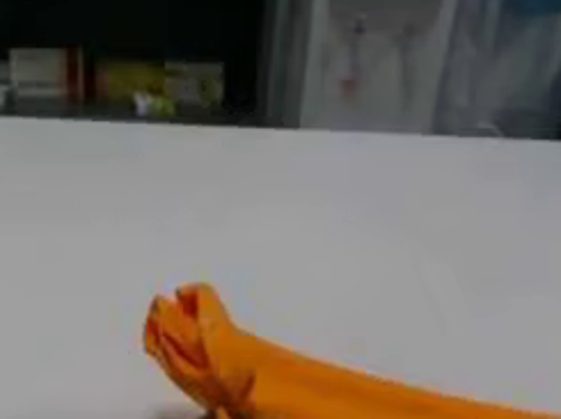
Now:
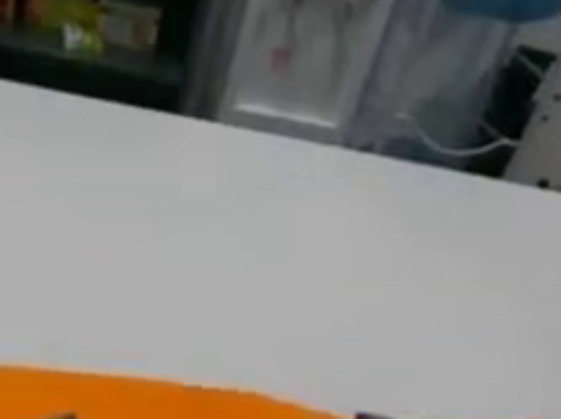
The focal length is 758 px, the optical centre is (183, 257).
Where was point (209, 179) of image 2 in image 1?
[322, 180]
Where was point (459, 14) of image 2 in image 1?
[522, 17]
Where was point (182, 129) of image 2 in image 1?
[284, 141]
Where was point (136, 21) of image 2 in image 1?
[201, 79]
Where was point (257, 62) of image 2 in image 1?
[326, 97]
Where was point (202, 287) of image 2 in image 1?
[342, 270]
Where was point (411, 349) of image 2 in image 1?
out of view
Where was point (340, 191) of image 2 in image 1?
[453, 173]
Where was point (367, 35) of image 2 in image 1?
[433, 51]
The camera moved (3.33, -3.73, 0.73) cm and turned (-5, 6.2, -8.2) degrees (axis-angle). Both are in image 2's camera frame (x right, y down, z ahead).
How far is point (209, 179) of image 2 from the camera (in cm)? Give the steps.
Match in image 1: (322, 180)
Lens distortion: small
With the camera's turn undone = (322, 180) rotated by (5, -6.2, 8.2) degrees = (254, 129)
Shift in y = 129 - 179 = -50 px
Pixels from centre = 129 - 257 = -128 px
Depth = (focal length * move down - pixels from centre * move ahead) / shift = (758 * (-3.73) - (-128) * 0.73) / (-50) = (-2827.34 - (-93.44)) / (-50) = -2733.9 / (-50) = 54.7 cm
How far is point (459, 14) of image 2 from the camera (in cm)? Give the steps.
Match in image 1: (522, 17)
Lens distortion: small
With the camera's turn undone = (522, 17) rotated by (5, -6.2, 8.2) degrees = (470, 0)
Shift in y = 0 - 14 = -14 px
Pixels from centre = 0 - 257 = -257 px
Depth = (focal length * move down - pixels from centre * move ahead) / shift = (758 * (-3.73) - (-257) * 0.73) / (-14) = (-2827.34 - (-187.61)) / (-14) = -2639.73 / (-14) = 188.6 cm
